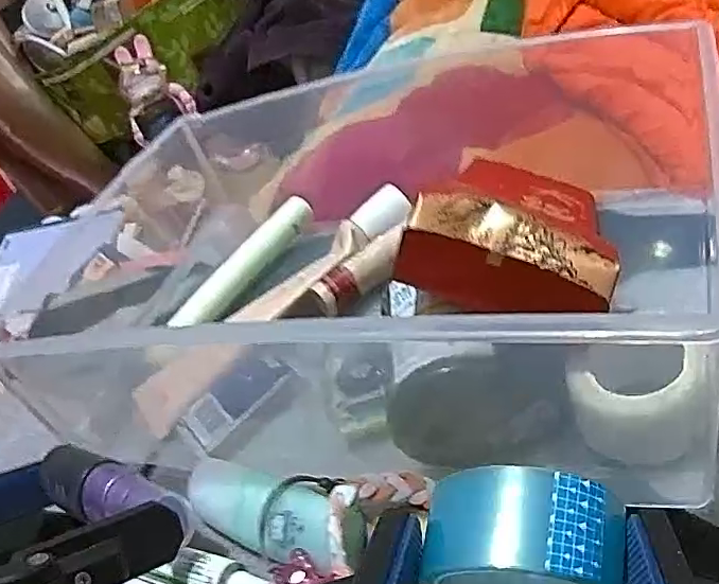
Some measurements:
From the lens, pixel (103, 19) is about 164.1 cm away.
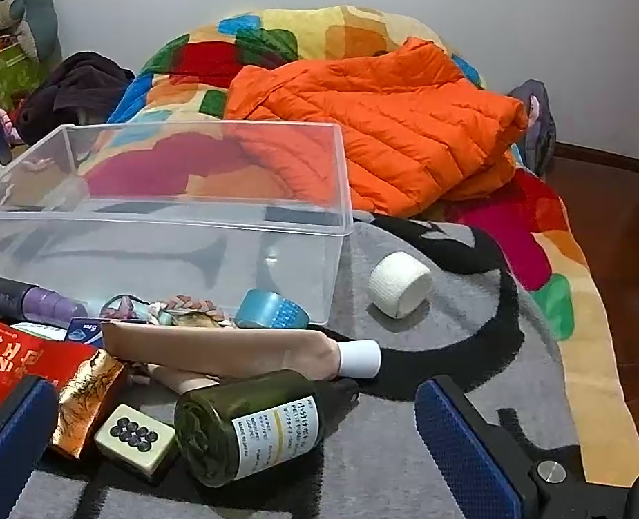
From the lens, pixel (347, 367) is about 22.2 cm away.
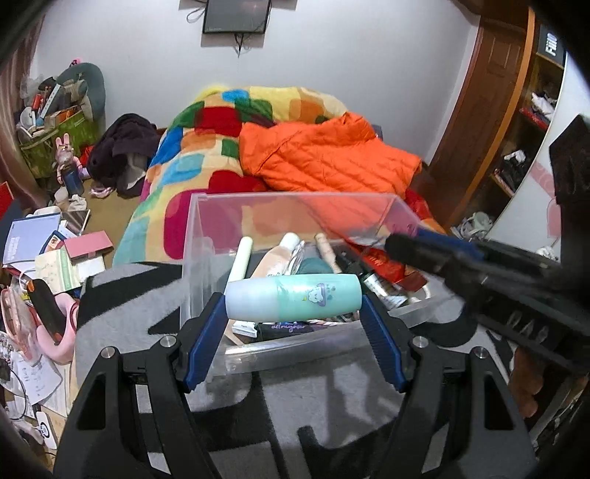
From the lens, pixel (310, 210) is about 26.1 cm away.
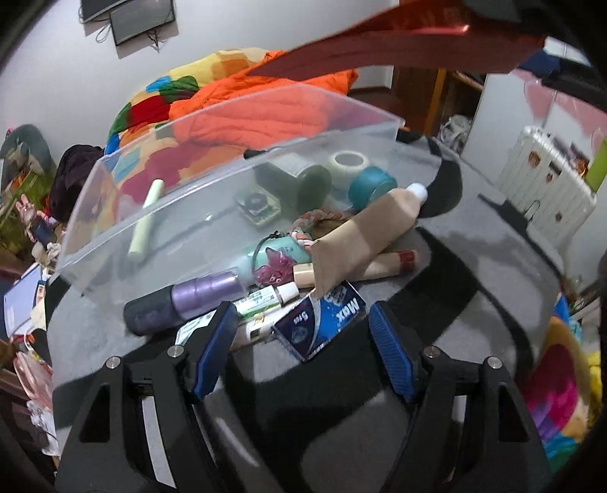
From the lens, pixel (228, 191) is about 12.0 cm away.
